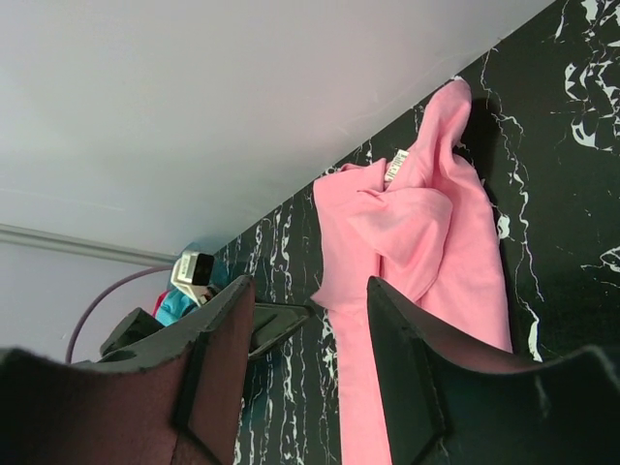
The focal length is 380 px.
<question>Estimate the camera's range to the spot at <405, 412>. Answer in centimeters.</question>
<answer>9.1 cm</answer>
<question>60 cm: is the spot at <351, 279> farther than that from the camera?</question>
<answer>no</answer>
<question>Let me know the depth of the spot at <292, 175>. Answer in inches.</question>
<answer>23.5 in</answer>
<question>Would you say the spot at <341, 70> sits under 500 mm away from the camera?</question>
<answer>yes</answer>
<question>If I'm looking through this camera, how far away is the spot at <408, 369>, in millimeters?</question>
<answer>88 mm</answer>
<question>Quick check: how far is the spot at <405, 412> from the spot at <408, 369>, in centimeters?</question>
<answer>1.2 cm</answer>
